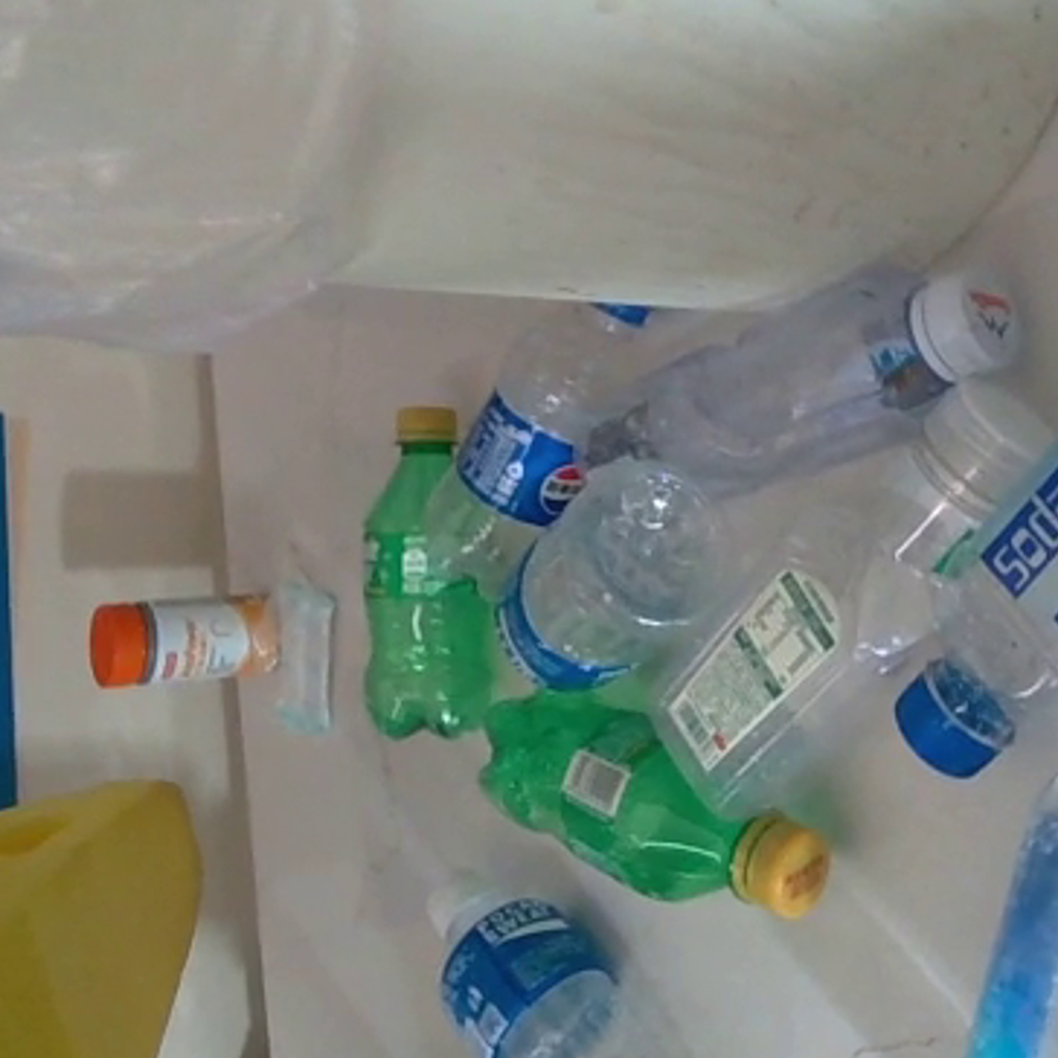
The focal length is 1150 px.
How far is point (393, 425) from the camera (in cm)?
66.1
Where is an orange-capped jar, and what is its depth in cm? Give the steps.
Position in the image: (172, 637)
Endpoints: (180, 601), (187, 679)
Size in pixels = √((187 − 180)² + (679 − 601)²) = 78 px
Actual size ≈ 4.9 cm
Distance = focal length × actual size ÷ size in pixels = 1150 × 4.9 ÷ 78 = 72.2 cm
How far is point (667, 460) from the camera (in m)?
0.41
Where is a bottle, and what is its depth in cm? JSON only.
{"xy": [579, 768], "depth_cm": 43.0}
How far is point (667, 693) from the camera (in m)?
0.39
